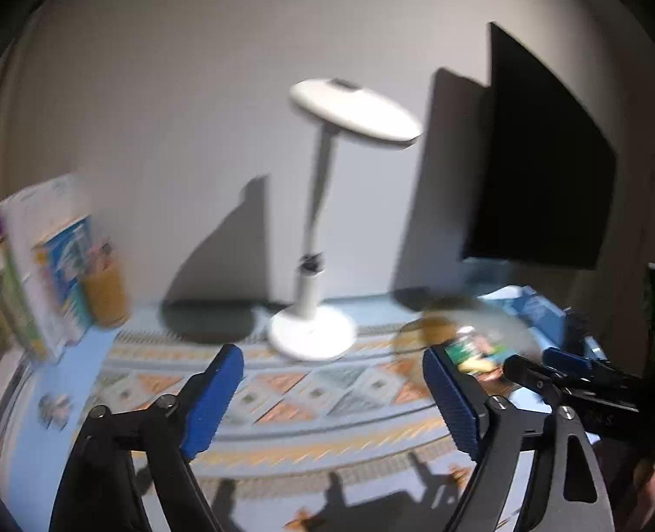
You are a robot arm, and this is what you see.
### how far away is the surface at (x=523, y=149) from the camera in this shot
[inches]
16.0

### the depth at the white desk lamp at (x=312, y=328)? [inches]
18.6

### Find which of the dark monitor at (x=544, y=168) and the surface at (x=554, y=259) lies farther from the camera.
surface at (x=554, y=259)

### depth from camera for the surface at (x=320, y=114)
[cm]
22.4

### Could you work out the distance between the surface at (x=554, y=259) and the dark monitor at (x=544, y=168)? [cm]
30.4

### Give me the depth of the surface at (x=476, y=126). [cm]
47.5

